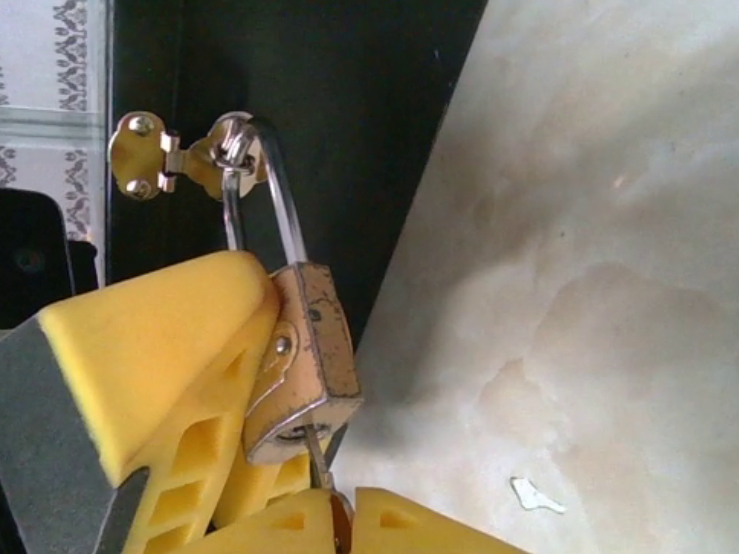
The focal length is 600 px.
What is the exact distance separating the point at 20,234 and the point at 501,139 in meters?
0.13

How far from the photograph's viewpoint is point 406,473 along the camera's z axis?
0.19 meters

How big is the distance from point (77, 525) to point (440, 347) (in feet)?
0.34

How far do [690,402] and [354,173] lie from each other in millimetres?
98

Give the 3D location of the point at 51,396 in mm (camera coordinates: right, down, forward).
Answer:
(-53, 20, 95)

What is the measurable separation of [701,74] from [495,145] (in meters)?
0.05

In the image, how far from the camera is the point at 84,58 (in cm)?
72.1

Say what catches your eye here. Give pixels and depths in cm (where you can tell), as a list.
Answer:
- key [325, 466]
- small brass padlock [310, 350]: 9.6 cm

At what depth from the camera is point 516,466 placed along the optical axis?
0.14 m

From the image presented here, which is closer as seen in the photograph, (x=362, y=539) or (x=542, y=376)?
(x=362, y=539)

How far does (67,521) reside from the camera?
92mm

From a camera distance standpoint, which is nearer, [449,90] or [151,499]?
[151,499]

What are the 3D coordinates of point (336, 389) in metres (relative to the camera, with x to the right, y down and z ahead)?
(-0.005, 0.018, 0.094)

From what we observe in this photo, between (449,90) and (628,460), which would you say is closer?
(628,460)

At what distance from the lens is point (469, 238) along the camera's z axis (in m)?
0.15

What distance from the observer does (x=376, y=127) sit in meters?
0.16

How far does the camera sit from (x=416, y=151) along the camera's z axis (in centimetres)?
16.8

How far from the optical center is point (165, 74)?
0.412 feet
